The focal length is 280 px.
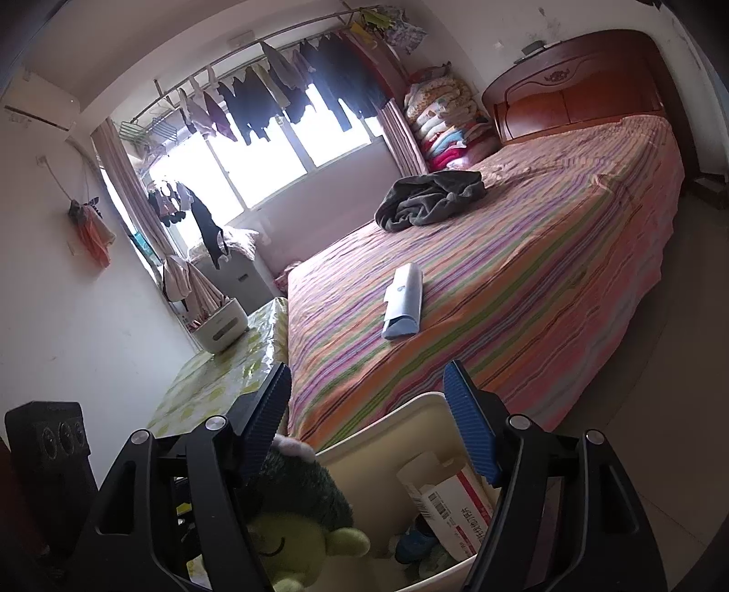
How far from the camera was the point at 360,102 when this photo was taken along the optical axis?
209.0cm

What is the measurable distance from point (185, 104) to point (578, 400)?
2741mm

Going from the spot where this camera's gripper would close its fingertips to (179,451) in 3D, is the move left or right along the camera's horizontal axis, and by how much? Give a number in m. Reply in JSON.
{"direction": "left", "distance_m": 0.057}

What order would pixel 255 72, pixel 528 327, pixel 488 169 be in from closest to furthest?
pixel 528 327 → pixel 488 169 → pixel 255 72

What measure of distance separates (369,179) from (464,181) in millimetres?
2137

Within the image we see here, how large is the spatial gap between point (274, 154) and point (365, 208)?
1.121 metres

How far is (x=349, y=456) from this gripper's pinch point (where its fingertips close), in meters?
0.164

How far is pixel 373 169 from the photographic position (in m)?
2.748

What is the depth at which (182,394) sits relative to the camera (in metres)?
0.692

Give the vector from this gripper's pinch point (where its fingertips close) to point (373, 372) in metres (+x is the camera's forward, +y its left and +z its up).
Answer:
(0.201, -0.007, -0.053)

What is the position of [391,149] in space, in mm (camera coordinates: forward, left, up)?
(2637, -258, 1561)

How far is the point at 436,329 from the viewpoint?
34.3 cm

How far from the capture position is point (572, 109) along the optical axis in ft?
3.667

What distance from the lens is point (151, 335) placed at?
3.835 feet

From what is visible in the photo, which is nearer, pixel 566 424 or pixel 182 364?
pixel 566 424

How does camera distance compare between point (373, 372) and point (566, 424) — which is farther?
point (566, 424)

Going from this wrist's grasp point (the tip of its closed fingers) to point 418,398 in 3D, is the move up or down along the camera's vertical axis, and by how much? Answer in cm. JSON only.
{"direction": "down", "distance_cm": 5.8}

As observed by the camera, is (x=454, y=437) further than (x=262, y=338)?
No

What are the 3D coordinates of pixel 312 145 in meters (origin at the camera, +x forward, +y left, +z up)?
(2.579, 0.565, 1.599)

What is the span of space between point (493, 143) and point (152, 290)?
2.908 meters

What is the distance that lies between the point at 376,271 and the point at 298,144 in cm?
250.0

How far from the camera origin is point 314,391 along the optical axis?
1.193 feet

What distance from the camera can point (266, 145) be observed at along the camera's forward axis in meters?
2.433

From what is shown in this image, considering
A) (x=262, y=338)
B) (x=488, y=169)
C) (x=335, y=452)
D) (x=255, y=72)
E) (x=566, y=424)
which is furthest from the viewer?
(x=255, y=72)

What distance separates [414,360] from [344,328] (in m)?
0.177

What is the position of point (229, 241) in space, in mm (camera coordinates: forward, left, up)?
(1993, 1076, 450)

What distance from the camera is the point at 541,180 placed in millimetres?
661
